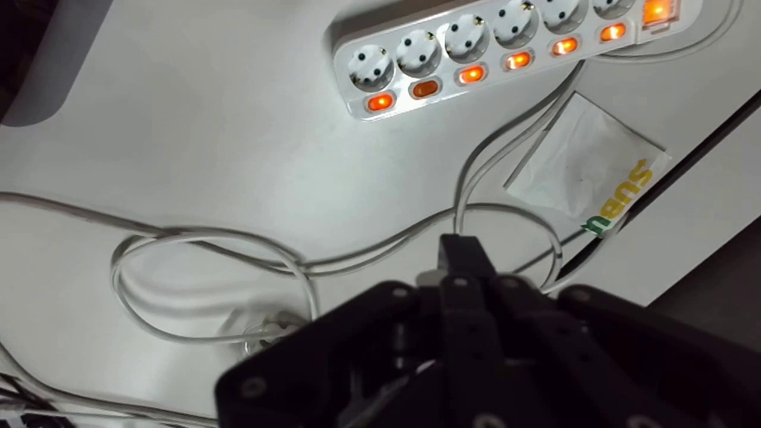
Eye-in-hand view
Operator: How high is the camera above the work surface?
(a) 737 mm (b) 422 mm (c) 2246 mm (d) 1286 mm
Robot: (b)
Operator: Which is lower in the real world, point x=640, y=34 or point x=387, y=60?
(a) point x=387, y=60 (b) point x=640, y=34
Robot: (a)
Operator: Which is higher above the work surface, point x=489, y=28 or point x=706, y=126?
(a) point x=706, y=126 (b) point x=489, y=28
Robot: (b)
